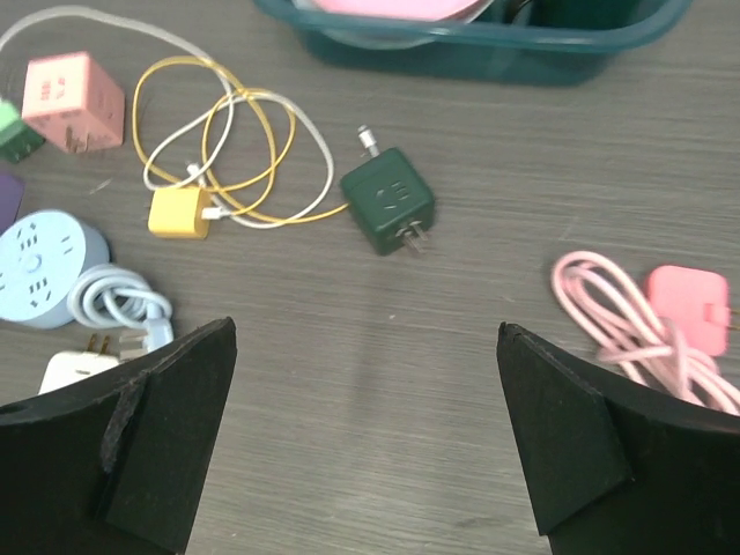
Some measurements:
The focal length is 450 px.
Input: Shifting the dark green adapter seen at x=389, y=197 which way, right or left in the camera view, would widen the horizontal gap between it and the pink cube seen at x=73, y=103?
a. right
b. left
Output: a
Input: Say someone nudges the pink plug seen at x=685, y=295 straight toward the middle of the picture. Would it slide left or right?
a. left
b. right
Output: a
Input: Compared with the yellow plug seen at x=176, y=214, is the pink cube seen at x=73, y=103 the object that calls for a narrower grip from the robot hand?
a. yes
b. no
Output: b
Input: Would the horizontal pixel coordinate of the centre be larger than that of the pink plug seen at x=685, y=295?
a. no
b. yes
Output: a
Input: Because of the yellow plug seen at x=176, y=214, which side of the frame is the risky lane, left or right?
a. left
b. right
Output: a
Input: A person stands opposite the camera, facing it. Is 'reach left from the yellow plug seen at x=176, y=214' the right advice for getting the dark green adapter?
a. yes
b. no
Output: a
